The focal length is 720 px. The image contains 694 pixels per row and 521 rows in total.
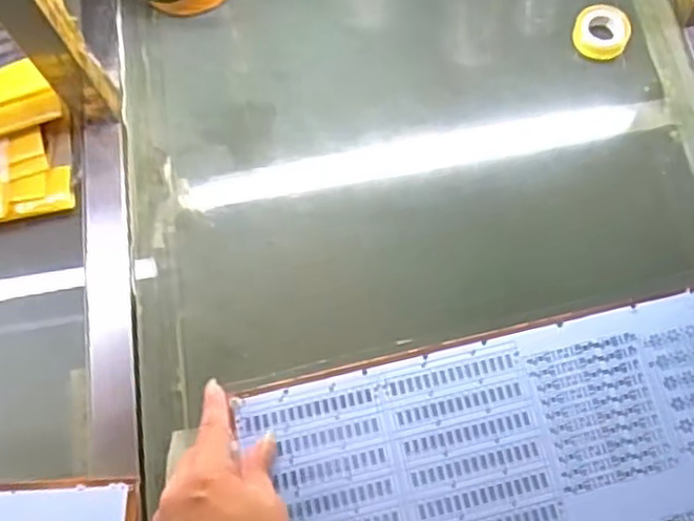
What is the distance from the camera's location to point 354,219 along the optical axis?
0.557 metres

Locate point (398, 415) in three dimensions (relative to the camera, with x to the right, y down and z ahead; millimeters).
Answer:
(36, 107, 491)

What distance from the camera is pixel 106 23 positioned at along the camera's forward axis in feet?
2.069

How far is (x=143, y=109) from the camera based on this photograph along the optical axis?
0.603 m

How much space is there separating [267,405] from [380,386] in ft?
0.258

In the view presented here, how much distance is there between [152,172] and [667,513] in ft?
1.481

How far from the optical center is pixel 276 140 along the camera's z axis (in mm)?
579

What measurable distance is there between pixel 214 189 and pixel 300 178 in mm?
66

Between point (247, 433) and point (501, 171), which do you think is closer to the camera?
point (247, 433)

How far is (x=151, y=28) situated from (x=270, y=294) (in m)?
0.259

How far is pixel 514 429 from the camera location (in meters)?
0.480

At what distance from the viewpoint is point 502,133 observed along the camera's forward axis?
1.838ft

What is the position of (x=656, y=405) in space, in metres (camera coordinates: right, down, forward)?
(0.215, 0.101, 0.476)

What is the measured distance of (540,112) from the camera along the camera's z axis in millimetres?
565

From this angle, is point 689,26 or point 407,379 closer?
point 407,379

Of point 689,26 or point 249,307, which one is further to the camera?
point 689,26

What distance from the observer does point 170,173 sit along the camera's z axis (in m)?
0.583

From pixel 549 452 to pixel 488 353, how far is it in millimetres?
79

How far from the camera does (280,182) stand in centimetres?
56.3

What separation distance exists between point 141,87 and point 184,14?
0.077m

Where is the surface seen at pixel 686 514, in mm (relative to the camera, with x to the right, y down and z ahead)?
(224, 168, 449)
